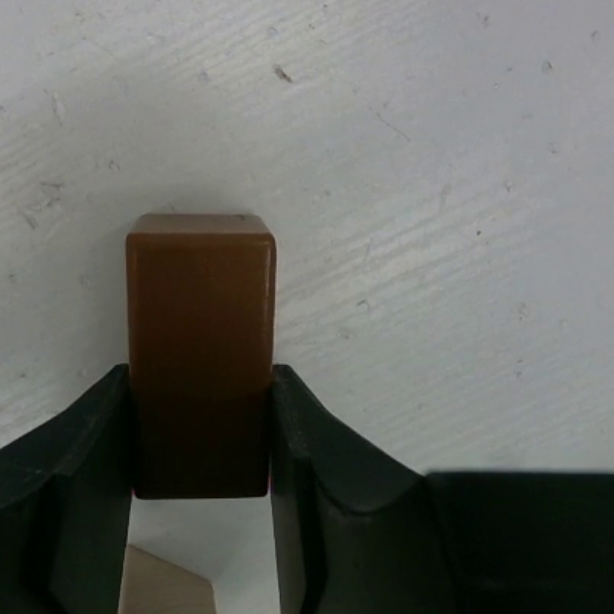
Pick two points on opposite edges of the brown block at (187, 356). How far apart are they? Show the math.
True size ≈ 3.0 cm
Edge pixels: (129, 356), (271, 356)
Apparent size = 271 − 129 = 142 px
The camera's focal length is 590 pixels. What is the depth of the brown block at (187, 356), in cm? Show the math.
Distance = focal length × true size / apparent size = 590 × 3.0 / 142 = 12.5 cm
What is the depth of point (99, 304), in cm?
15.1
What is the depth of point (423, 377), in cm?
16.8
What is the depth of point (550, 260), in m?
0.163
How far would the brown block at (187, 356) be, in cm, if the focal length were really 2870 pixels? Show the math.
Distance = focal length × true size / apparent size = 2870 × 3.0 / 142 = 60.6 cm
